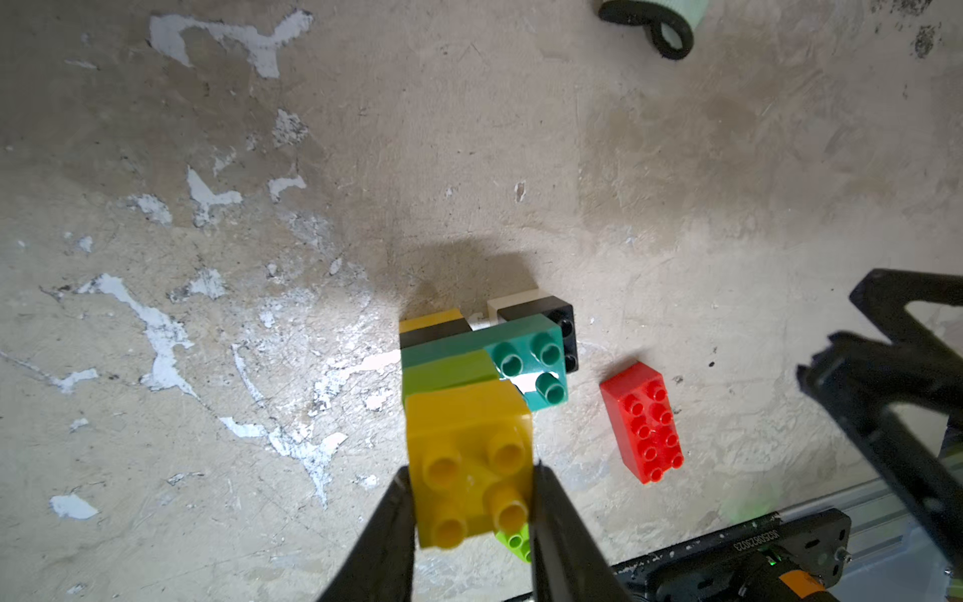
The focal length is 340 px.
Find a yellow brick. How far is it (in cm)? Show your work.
Position in the image: (469, 425)
Edge pixels: (410, 472), (531, 456)
Apparent size = √((531 − 410)² + (472 − 456)²) = 122 px
Physical size ≈ 3.0 cm
Depth = focal length × physical size ÷ apparent size = 340 × 3.0 ÷ 122 = 8.4 cm
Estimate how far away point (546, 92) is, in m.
0.172
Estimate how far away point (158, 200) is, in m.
0.142
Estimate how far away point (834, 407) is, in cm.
8.6
